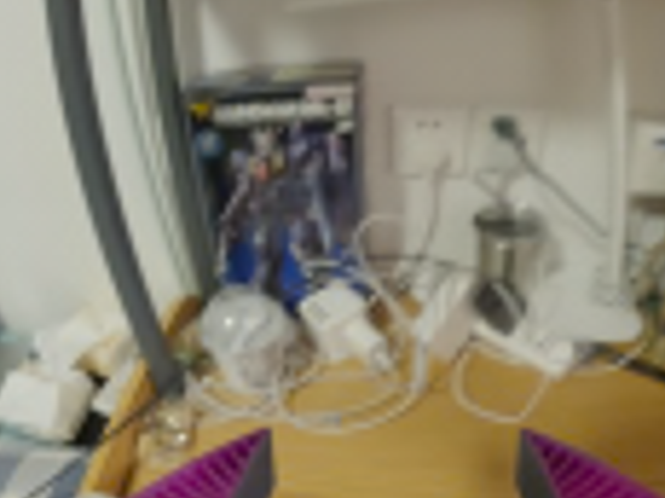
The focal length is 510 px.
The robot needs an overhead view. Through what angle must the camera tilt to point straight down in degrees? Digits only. 58
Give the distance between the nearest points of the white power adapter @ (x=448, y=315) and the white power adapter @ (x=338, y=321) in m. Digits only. 0.035
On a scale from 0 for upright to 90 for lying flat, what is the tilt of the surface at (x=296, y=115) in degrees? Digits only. 2
